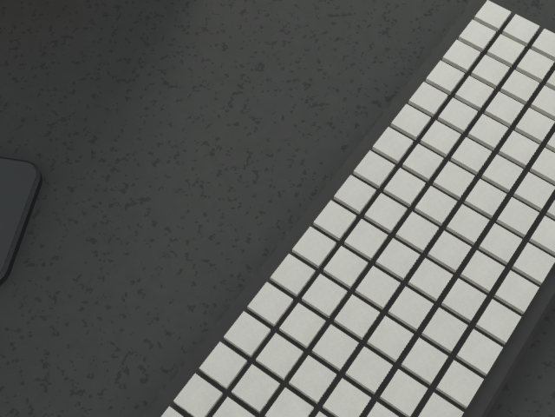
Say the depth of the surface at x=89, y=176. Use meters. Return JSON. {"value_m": 0.451}
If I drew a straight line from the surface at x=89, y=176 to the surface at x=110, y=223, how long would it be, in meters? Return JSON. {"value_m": 0.033}
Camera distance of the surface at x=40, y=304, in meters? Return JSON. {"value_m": 0.414}
